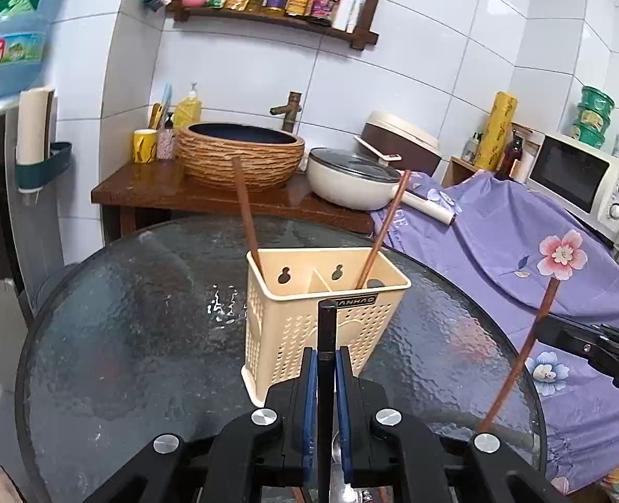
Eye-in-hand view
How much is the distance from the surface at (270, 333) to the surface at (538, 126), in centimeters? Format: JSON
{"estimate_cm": 136.2}

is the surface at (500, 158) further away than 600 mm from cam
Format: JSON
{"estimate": true}

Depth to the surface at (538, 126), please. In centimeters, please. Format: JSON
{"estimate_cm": 99.5}

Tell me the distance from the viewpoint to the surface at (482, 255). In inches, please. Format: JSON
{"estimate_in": 32.5}

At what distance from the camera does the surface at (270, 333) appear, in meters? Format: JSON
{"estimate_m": 0.253}

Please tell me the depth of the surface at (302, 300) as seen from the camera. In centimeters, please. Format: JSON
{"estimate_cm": 24.4}

